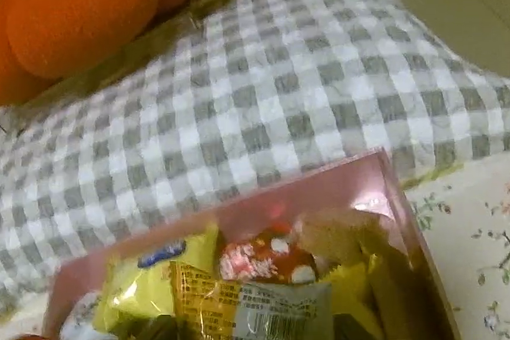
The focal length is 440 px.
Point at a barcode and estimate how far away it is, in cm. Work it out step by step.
Location: (287, 330)
Edge pixels: (252, 325), (305, 332)
Apparent size = √((305 − 252)² + (332 − 325)²) = 53 px
True size ≈ 1.8 cm
Depth = focal length × true size ÷ apparent size = 440 × 1.8 ÷ 53 = 14.9 cm
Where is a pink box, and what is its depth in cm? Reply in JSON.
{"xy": [362, 181], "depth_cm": 27.1}
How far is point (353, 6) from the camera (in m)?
0.33
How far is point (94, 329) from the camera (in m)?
0.26
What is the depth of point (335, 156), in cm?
28.2
